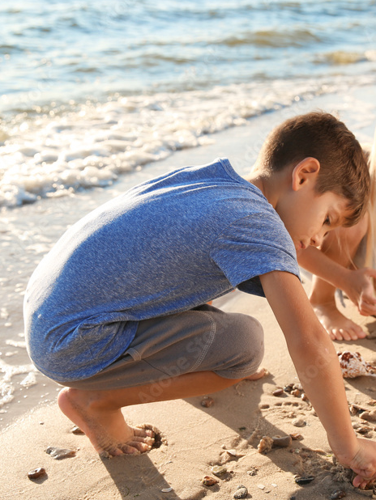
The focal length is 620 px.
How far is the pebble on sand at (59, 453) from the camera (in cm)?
221.9
